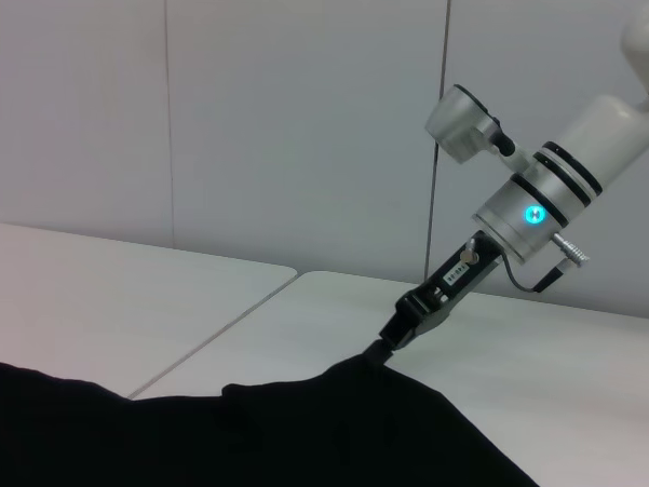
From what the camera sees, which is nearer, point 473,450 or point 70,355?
point 473,450

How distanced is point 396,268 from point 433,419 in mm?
386

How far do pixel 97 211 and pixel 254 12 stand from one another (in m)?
0.380

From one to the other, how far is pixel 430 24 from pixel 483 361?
0.409m

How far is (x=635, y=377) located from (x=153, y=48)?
2.323ft

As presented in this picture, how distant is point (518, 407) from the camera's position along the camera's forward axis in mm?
548

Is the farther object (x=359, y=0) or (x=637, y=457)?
(x=359, y=0)

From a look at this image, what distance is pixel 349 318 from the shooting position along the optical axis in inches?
28.44

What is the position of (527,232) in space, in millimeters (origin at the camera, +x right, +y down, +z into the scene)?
(156, -8, 507)

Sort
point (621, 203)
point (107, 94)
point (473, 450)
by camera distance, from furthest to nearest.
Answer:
point (107, 94)
point (621, 203)
point (473, 450)

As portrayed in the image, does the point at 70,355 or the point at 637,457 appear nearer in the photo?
the point at 637,457

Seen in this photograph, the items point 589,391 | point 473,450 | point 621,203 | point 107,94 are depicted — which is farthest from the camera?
point 107,94

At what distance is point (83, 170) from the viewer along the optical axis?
38.53 inches

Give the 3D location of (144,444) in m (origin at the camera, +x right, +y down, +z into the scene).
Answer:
(-0.127, 0.142, 0.469)

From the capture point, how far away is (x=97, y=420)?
0.496 metres

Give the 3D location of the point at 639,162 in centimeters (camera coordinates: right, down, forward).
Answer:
(35.8, -9.2, 75.6)

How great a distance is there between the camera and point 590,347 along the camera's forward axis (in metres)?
0.673

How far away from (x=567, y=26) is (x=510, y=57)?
6.8 cm

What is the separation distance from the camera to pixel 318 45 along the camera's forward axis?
836 mm

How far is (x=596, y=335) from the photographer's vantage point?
0.701 m

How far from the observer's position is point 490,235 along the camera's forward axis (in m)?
0.517

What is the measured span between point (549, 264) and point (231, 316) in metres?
0.398

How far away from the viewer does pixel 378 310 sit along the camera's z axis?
74.7 centimetres
